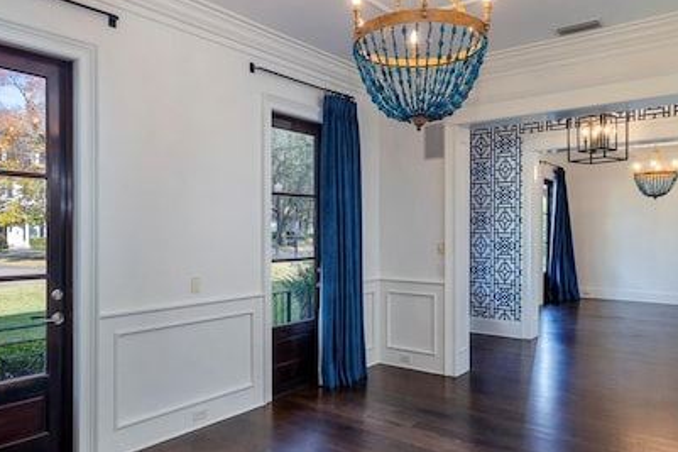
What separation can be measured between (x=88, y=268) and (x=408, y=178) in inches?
128

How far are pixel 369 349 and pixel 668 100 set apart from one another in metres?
3.54

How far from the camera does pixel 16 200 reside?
3.04 meters

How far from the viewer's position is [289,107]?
4.55 meters

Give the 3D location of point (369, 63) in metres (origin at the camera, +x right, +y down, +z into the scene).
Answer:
(0.13, -0.69, 2.24)

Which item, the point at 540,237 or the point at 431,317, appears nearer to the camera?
the point at 431,317

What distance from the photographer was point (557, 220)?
1021cm

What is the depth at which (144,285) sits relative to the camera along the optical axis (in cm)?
349

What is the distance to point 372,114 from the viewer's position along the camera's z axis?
5563mm

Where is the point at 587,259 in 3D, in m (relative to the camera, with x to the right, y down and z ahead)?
(5.27, 0.72, 10.79)

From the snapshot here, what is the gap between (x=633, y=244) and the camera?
33.4ft

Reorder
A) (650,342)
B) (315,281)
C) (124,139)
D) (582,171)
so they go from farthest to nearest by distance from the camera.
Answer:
1. (582,171)
2. (650,342)
3. (315,281)
4. (124,139)

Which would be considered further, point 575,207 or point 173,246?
point 575,207

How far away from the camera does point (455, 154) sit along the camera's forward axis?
16.8ft

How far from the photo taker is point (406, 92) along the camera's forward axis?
2.22 m

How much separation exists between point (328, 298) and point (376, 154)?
1716mm

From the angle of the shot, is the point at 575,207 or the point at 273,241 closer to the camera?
the point at 273,241

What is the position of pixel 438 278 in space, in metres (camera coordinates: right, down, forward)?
(1.02, 0.53, 5.22)

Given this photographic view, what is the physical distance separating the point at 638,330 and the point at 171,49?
22.9ft

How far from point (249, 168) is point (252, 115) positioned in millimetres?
426

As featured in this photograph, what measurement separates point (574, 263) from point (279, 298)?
790 cm

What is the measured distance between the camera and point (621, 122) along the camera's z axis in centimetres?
710

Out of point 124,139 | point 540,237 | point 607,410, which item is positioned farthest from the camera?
point 540,237
